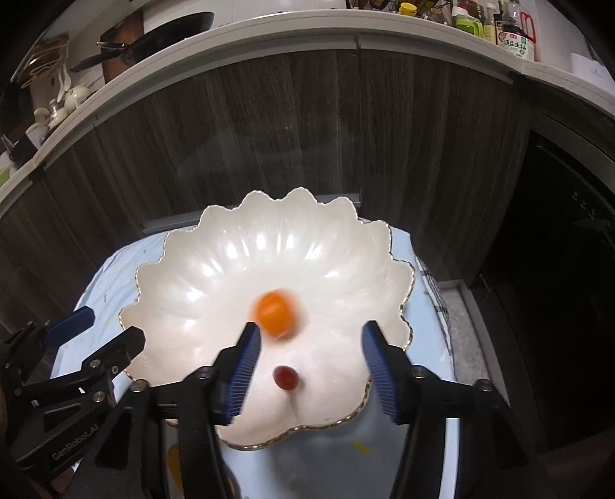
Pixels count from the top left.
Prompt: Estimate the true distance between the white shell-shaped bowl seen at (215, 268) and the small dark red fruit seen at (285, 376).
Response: That's roughly 17.8 cm.

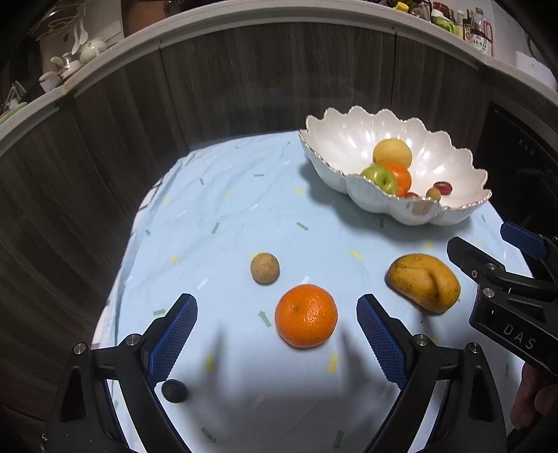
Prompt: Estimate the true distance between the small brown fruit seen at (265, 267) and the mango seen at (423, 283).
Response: That's roughly 13.9 cm.

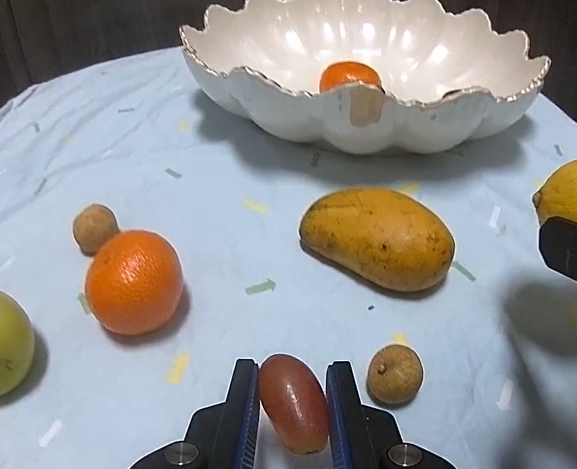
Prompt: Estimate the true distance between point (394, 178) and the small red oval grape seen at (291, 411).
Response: That's roughly 18.8 cm.

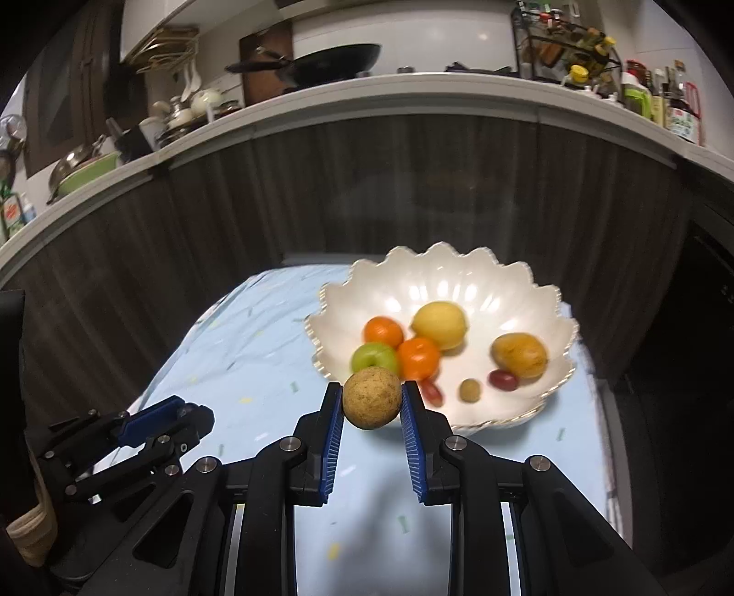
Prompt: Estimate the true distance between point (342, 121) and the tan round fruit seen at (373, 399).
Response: That's roughly 53.8 cm.

